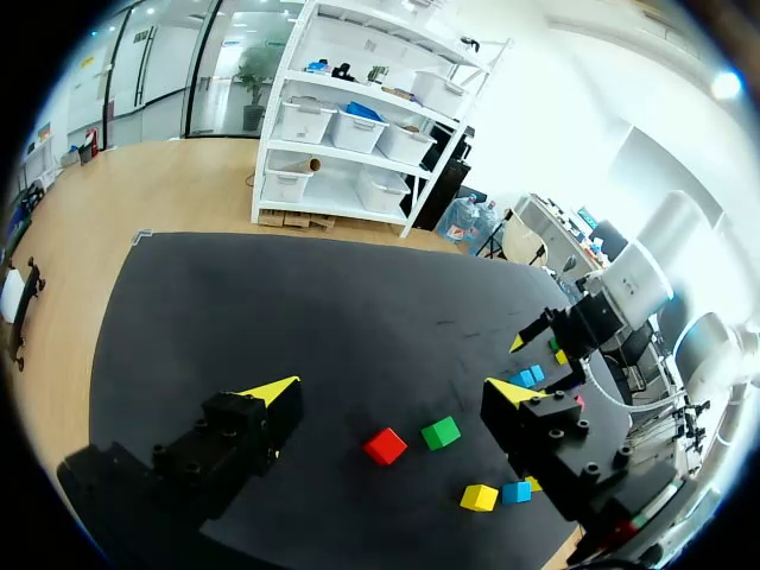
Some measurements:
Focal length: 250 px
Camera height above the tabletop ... 275 mm
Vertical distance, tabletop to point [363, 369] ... 0 mm
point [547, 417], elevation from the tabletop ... 229 mm
